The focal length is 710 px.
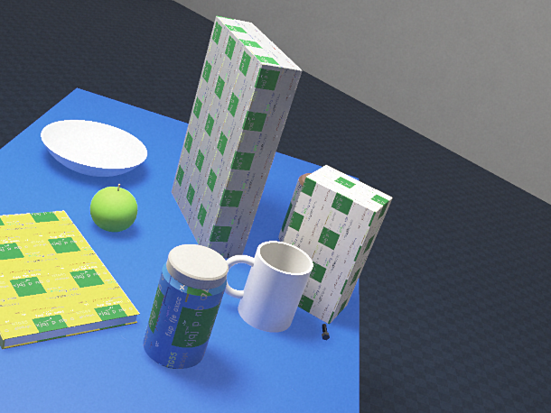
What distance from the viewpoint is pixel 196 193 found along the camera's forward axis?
102.6 cm

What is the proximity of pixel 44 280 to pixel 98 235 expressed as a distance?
149 mm

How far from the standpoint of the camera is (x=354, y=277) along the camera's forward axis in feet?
3.062

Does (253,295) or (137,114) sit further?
(137,114)

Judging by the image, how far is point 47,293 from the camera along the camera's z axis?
799 mm

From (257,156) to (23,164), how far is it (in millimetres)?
379

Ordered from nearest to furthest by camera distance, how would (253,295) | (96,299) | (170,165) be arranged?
(96,299)
(253,295)
(170,165)

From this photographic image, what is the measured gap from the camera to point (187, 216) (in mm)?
1053

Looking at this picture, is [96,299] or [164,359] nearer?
[164,359]

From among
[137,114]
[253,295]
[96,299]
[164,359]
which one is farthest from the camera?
[137,114]

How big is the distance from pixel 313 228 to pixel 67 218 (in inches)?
12.96

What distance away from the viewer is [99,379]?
0.727 m

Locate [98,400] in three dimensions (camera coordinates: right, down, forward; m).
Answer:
(-0.176, 0.193, 0.700)

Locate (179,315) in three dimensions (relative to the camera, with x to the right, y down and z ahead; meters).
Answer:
(-0.100, 0.113, 0.732)

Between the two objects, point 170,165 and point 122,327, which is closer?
point 122,327

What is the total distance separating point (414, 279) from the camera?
8.558 feet

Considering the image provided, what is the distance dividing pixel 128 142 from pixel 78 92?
0.261 m

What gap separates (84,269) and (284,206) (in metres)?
0.427

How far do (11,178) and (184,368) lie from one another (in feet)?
1.426

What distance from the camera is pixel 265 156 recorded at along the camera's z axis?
931mm

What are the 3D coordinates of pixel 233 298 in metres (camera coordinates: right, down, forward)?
(-0.055, 0.121, 0.920)

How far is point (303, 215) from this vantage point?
2.958 feet

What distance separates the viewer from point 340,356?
87.9 centimetres
